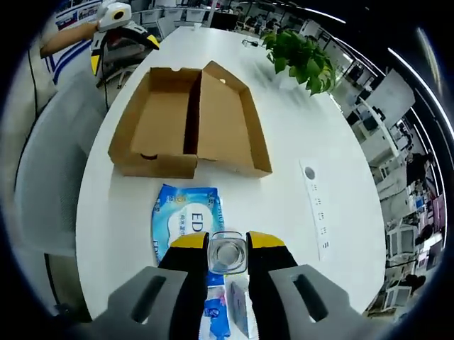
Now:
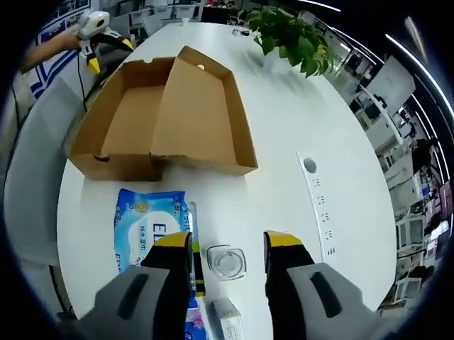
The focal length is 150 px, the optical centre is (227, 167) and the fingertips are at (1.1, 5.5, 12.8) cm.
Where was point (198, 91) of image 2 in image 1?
[223, 105]
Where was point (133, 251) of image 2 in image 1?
[172, 237]
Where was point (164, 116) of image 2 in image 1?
[204, 126]
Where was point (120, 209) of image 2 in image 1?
[160, 201]
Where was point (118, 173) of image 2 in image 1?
[157, 170]
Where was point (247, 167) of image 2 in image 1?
[263, 172]
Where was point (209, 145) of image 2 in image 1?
[236, 152]
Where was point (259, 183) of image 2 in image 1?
[271, 186]
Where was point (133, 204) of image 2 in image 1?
[173, 197]
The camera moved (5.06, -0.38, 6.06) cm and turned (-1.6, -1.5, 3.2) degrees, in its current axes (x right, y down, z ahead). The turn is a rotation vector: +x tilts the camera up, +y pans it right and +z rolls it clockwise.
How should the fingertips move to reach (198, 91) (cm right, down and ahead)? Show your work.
Match in image 1: (223, 105)
Lens distortion: too large to triangulate
Depth by eye ≈ 27.7 cm
Right of the camera ≈ -6.1 cm
Down from the camera ≈ -15.7 cm
From the fingertips = (right, down, depth) - fingertips = (-6.1, -15.7, 27.7) - (1.1, 5.5, 12.8) = (-7.2, -21.2, 14.9) cm
Would closing now pinch that exact spot? no
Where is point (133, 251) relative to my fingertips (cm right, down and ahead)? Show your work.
Match in image 1: (172, 237)
Lens distortion: too large to triangulate
Depth by eye ≈ 14.5 cm
Right of the camera ≈ -12.5 cm
Down from the camera ≈ 11.1 cm
From the fingertips = (right, down, depth) - fingertips = (-12.5, 11.1, 14.5) - (1.1, 5.5, 12.8) = (-13.6, 5.6, 1.7) cm
Would closing now pinch that exact spot? no
